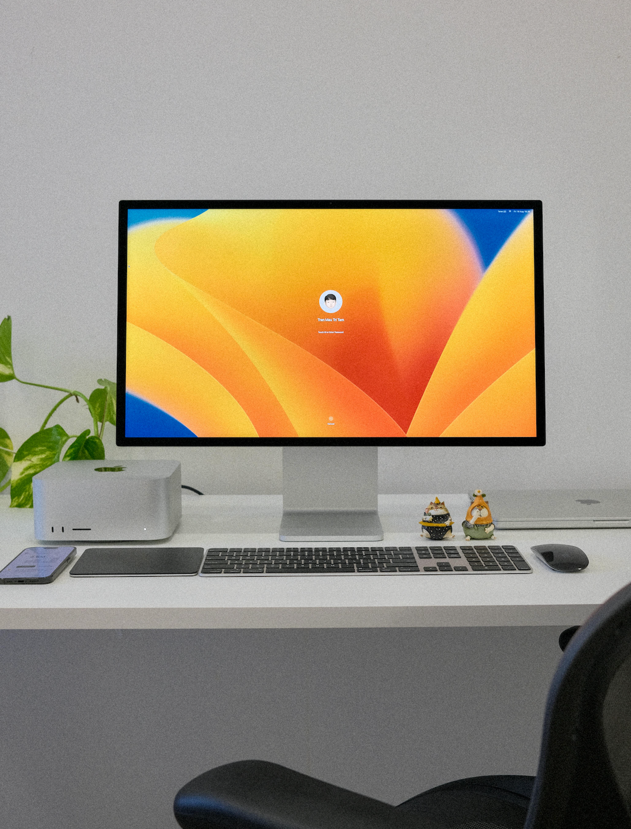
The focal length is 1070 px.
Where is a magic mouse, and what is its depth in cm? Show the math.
Pixel: (561, 557)
Edge pixels: (530, 548), (588, 564)
Apparent size = √((588 − 530)² + (564 − 548)²) = 60 px
Physical size ≈ 7.8 cm
Depth = focal length × physical size ÷ apparent size = 1070 × 7.8 ÷ 60 = 139.1 cm
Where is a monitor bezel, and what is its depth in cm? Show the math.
Pixel: (328, 441)
Edge pixels: (119, 322), (541, 335)
Apparent size = √((541 − 119)² + (335 − 322)²) = 422 px
Physical size ≈ 60.4 cm
Depth = focal length × physical size ÷ apparent size = 1070 × 60.4 ÷ 422 = 153.1 cm
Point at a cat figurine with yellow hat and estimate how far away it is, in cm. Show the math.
Pixel: (478, 519)
Edge pixels: (478, 489), (479, 540)
Apparent size = √((479 − 478)² + (540 − 489)²) = 51 px
Physical size ≈ 7.1 cm
Depth = focal length × physical size ÷ apparent size = 1070 × 7.1 ÷ 51 = 149.0 cm
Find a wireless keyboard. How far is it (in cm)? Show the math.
Pixel: (364, 560)
Edge pixels: (202, 565), (523, 558)
Apparent size = √((523 − 202)² + (565 − 558)²) = 321 px
Physical size ≈ 42.1 cm
Depth = focal length × physical size ÷ apparent size = 1070 × 42.1 ÷ 321 = 140.3 cm
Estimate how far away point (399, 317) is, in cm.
153.5
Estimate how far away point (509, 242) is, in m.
1.533
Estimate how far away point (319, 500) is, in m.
1.578
